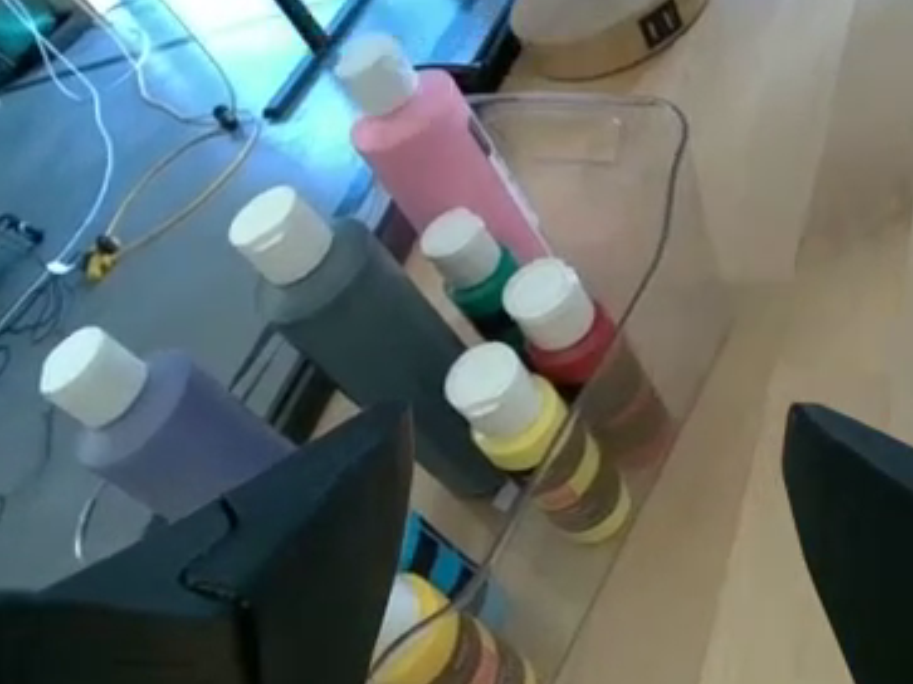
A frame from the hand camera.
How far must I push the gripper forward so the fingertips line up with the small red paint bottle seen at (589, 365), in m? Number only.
0.172

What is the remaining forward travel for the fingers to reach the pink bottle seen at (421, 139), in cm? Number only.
22.4

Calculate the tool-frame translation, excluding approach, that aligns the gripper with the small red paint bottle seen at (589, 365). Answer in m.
0.014 to the right, 0.069 down

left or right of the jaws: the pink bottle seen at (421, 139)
left

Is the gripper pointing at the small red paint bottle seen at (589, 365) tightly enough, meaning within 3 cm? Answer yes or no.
no

